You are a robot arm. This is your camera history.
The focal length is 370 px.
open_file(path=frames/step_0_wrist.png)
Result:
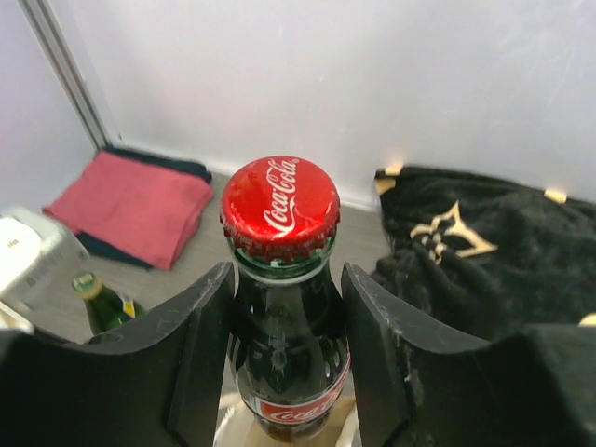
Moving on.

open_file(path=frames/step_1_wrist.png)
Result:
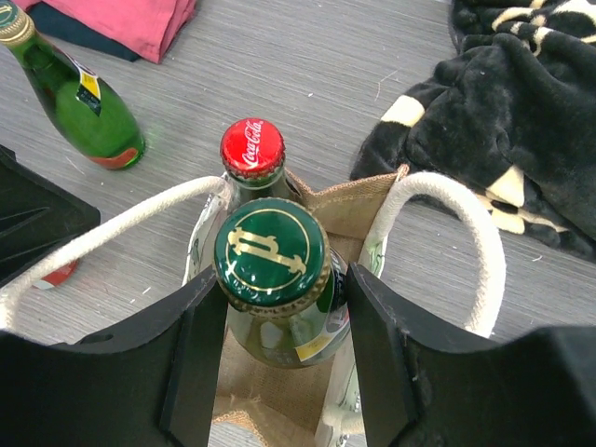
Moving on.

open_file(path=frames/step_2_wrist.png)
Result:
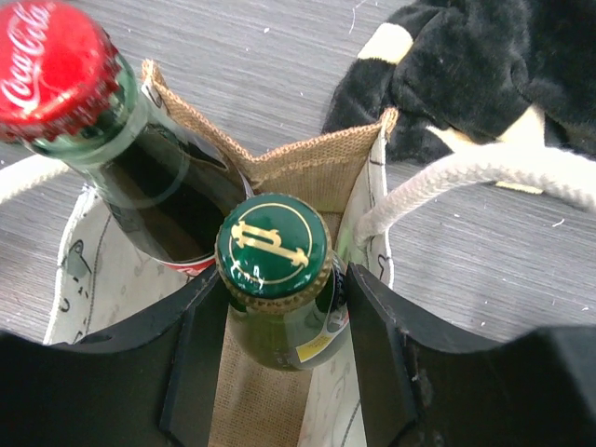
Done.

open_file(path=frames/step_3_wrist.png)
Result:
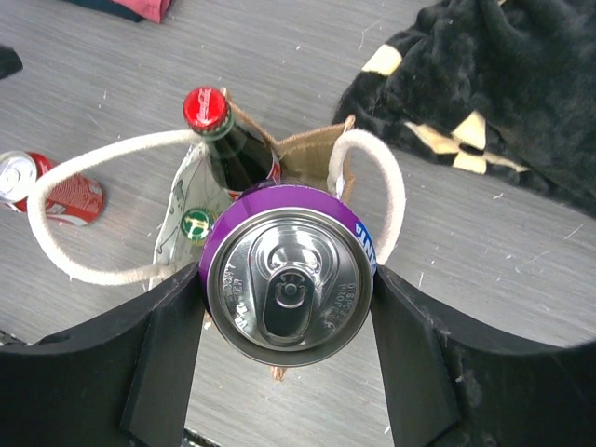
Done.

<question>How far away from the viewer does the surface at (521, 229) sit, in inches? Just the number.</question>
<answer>16.7</answer>
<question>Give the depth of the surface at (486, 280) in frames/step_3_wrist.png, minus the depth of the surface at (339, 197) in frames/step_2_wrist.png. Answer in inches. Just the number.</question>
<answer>7.3</answer>
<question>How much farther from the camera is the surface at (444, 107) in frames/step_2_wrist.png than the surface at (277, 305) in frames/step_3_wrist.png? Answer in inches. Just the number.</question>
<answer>6.8</answer>
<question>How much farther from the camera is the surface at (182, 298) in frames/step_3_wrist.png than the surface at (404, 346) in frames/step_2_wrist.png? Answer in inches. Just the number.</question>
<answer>1.6</answer>
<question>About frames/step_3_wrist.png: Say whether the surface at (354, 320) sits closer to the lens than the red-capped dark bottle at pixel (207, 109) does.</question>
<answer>yes</answer>
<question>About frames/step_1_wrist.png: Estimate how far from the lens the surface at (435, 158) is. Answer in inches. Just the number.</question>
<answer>15.3</answer>
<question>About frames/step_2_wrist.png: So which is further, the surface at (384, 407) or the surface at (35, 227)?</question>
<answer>surface at (35, 227)</answer>
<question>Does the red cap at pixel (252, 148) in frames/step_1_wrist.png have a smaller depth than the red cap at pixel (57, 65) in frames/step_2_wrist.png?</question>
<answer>no</answer>
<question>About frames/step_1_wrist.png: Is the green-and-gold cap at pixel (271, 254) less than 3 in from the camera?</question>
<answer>no</answer>
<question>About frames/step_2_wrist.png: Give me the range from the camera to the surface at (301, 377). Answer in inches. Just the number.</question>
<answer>11.1</answer>
